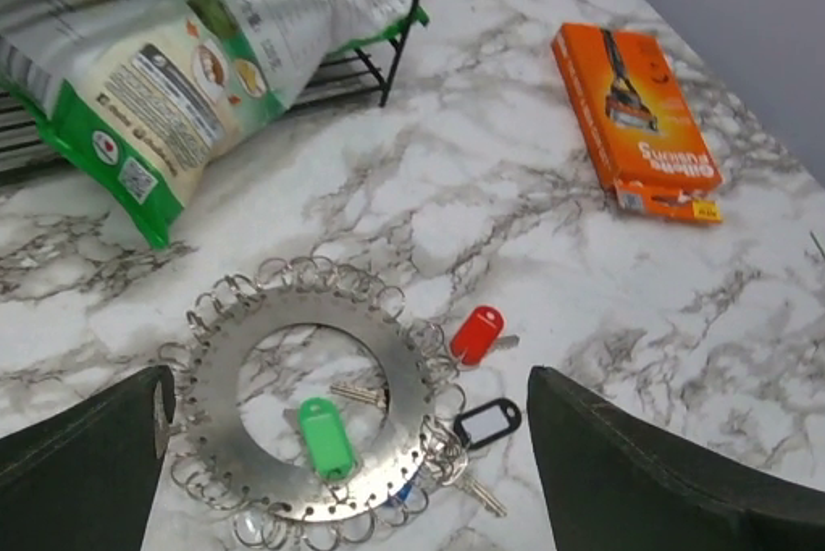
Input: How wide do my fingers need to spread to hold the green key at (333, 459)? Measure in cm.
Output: Probably around 2.0 cm.
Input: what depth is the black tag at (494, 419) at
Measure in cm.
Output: Maybe 37.7 cm.
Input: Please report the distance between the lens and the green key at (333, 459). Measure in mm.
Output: It's about 329 mm away.
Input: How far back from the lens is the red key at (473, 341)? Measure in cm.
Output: It's about 38.7 cm away.
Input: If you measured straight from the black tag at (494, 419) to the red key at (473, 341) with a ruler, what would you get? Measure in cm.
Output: 4.8 cm
